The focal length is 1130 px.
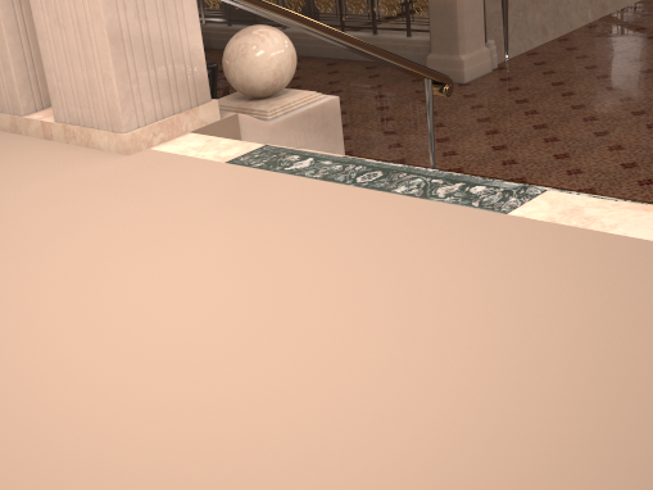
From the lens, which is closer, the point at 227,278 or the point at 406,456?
the point at 406,456

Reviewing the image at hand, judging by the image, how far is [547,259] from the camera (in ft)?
14.9

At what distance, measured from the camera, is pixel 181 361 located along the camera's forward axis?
4057mm

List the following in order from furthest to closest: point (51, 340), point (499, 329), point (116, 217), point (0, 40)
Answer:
1. point (0, 40)
2. point (116, 217)
3. point (51, 340)
4. point (499, 329)

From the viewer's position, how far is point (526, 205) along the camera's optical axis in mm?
5114

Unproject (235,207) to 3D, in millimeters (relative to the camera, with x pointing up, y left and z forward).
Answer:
(183, 446, 5518)

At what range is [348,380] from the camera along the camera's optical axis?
3.80m

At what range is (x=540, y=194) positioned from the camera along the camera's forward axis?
5225 millimetres

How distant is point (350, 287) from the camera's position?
4496 millimetres

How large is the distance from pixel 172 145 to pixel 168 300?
2.23 metres

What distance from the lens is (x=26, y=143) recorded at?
7066 mm

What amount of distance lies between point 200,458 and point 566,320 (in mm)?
1428

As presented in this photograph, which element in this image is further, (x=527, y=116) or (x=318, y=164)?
(x=527, y=116)

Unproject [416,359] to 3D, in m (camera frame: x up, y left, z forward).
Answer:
(-0.39, -0.30, 3.89)

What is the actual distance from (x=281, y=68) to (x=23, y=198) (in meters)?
2.25

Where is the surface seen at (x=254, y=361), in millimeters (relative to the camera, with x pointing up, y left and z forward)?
(-413, 256, 3998)

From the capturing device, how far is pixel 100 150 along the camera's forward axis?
22.0ft

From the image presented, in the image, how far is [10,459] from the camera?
3529 mm

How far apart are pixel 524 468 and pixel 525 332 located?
0.84m

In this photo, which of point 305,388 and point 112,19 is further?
point 112,19

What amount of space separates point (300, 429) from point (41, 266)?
79.4 inches

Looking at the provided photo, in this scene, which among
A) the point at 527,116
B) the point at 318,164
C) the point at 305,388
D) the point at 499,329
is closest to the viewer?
the point at 305,388

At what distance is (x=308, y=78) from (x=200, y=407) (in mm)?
8324
